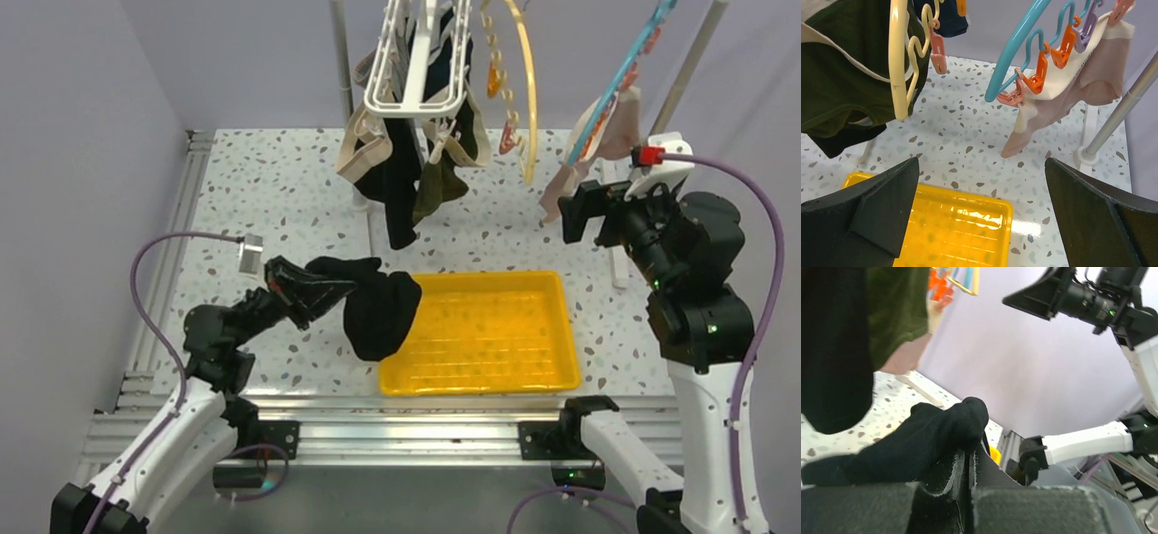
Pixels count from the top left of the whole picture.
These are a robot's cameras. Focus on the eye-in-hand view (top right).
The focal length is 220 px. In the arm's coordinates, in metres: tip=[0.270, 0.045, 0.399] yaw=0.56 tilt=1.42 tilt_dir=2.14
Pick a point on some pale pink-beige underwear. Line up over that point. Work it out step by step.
Pale pink-beige underwear: pixel (1080, 83)
Going straight down, the gripper lands at: (984, 236)
Offset right in the image ≈ 0.182 m
Offset up in the image ≈ 0.242 m
Image right, in the arm's axes = (cos(yaw), sin(yaw)) = (cos(0.56), sin(0.56)) = (0.847, 0.531)
Image up, in the arm's axes = (-sin(yaw), cos(yaw)) = (-0.531, 0.847)
Move = offset right × image right + offset up × image up = 0.182 × (0.847, 0.531) + 0.242 × (-0.531, 0.847) = (0.026, 0.302) m
Goal = tip + move = (0.270, 0.045) + (0.026, 0.302) = (0.296, 0.347) m
Distance to move = √(0.026² + 0.302²) = 0.303 m
Lined up already (within 0.02 m)? 0.303 ≥ 0.02, so no
